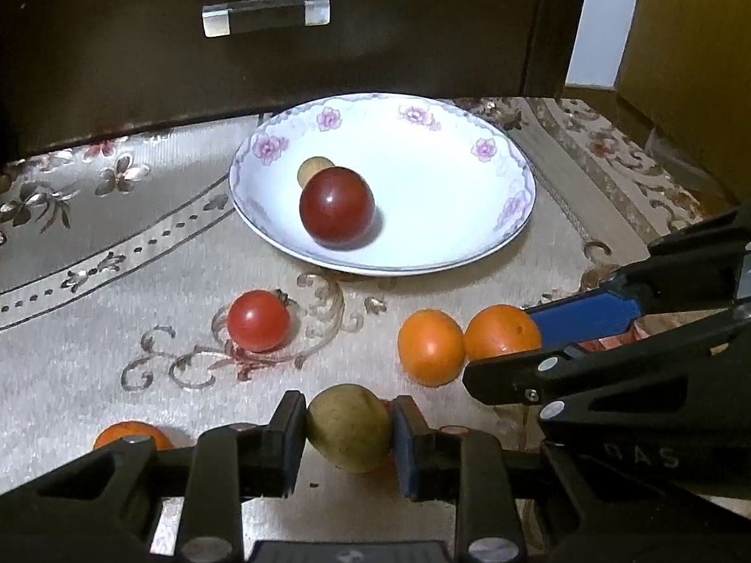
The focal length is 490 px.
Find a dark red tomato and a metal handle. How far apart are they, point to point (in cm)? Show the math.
Dark red tomato: pixel (259, 317), depth ~ 21.7 cm
Metal handle: pixel (299, 10), depth ~ 29.4 cm
Offset across the image ~ 20.4 cm
Depth offset = 29.4 - 21.7 = 7.7 cm
Total distance = sqrt(offset across the image**2 + depth offset**2) = sqrt(20.4**2 + 7.7**2) = 21.8 cm
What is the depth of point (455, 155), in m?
0.32
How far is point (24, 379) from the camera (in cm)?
20.7
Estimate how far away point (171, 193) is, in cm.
30.9
